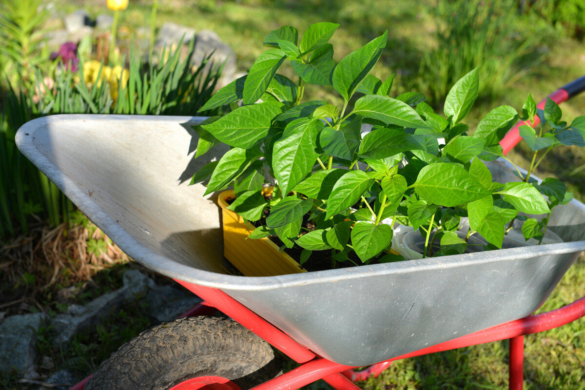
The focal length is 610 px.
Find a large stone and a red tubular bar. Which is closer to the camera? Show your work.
Large stone: at (99, 307), depth ≈ 147.3 cm
Red tubular bar: at (252, 321), depth ≈ 93.4 cm
Depths: 93.4 < 147.3
Closer: red tubular bar
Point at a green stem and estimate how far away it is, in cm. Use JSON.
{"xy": [113, 36], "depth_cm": 191.5}
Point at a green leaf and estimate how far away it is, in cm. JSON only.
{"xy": [244, 125], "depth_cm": 88.9}
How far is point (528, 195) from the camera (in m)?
0.944
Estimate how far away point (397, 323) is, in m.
0.916
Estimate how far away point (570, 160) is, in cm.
265.0
